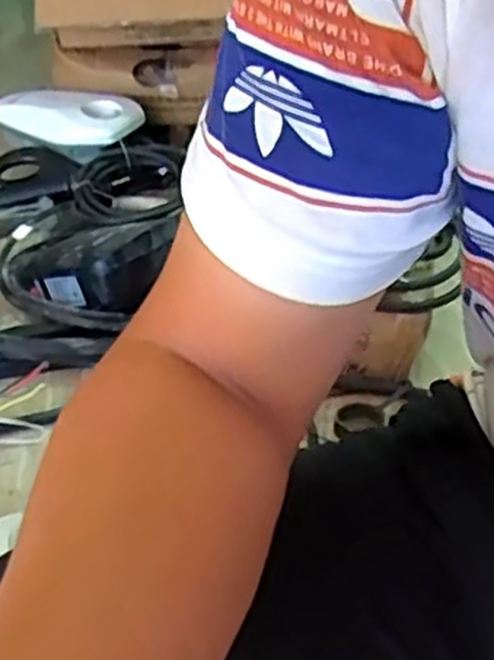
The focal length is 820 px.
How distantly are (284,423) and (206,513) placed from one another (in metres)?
0.054

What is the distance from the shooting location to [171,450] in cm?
29.1

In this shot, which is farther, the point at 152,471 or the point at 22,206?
the point at 22,206

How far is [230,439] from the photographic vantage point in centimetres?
30.9

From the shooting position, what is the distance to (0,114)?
1.974m

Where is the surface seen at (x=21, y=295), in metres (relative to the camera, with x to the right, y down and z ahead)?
(-0.405, -0.063, 1.450)

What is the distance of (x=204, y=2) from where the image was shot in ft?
6.007

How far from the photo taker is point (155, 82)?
1972mm

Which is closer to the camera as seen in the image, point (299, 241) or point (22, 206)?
point (299, 241)

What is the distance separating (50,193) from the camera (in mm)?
1825

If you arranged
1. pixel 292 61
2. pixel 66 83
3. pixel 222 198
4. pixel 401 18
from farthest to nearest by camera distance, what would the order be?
pixel 66 83 > pixel 222 198 > pixel 292 61 > pixel 401 18

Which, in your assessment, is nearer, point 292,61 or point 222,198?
point 292,61

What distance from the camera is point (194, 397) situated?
12.15 inches

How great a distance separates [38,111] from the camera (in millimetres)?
1902

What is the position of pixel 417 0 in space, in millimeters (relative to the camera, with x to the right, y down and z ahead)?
(47, -91, 233)

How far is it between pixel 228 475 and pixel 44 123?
1739 mm

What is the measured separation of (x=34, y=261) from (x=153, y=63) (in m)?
0.761

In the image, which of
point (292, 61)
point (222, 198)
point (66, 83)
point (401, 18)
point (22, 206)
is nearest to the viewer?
point (401, 18)

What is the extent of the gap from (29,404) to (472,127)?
107.1 cm

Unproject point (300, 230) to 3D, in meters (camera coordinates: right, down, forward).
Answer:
(0.018, -0.033, 0.277)

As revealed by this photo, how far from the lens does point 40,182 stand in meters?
1.856

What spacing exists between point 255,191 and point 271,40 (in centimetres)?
4.8

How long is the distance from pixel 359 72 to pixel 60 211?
1.602m
